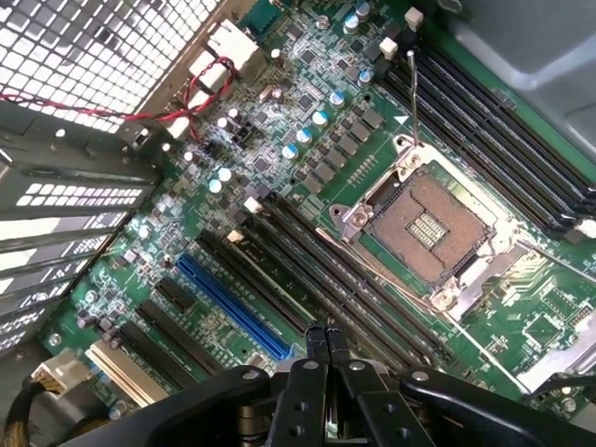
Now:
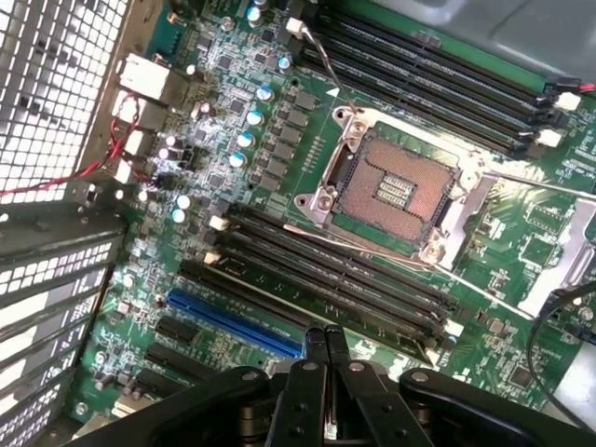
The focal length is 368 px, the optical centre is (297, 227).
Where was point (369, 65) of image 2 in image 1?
[442, 105]
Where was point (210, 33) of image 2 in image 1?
[304, 26]
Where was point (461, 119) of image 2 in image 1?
[511, 184]
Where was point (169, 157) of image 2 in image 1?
[225, 128]
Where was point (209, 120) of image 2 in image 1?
[274, 106]
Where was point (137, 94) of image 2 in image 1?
[219, 59]
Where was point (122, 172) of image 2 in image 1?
[177, 127]
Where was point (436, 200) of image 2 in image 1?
[463, 252]
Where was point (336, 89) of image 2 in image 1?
[404, 117]
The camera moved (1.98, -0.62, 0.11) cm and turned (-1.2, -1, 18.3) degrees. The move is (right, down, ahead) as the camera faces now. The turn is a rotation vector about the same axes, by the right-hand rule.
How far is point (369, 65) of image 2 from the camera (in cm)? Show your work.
Same point in image 1: (442, 105)
Lens distortion: small
Without the rotation = (442, 105) rotated by (1.2, 1, -18.3) degrees = (403, 55)
Disparity in x = 403 - 369 = 34 px
Pixels from centre = 403 - 297 = 106 px
Depth = (focal length × move right - pixels from centre × move ahead) / disparity = (368 × 1.98 - 106 × 0.11) / 34 = (728.64 - 11.66) / 34 = 716.98 / 34 = 21.1 cm
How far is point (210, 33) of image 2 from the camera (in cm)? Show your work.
Same point in image 1: (304, 26)
Lens distortion: small
Without the rotation = (304, 26) rotated by (1.2, 1, -18.3) degrees = (245, 23)
Disparity in x = 245 - 210 = 35 px
Pixels from centre = 245 - 297 = -52 px
Depth = (focal length × move right - pixels from centre × move ahead) / disparity = (368 × 1.98 - (-52) × 0.11) / 35 = (728.64 - (-5.72)) / 35 = 734.36 / 35 = 21.0 cm
